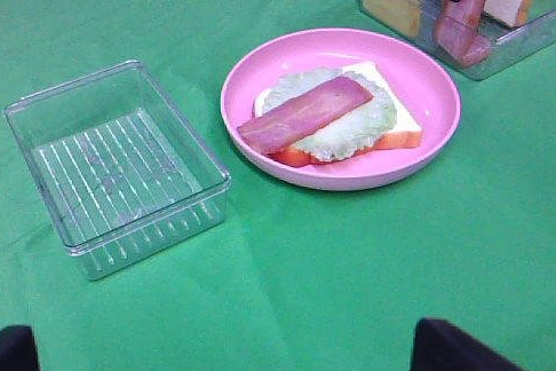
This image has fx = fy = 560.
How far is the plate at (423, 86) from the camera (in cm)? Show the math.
Real size ≈ 20.8 cm
Edges: (221, 109), (460, 109)
Size in the image = 460 - 221 = 239 px
Distance from the camera = focal length · real size / size in the image = 560 · 20.8 / 239 = 48.7 cm
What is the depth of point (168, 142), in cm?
53.2
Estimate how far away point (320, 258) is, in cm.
43.6
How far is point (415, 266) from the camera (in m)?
0.426
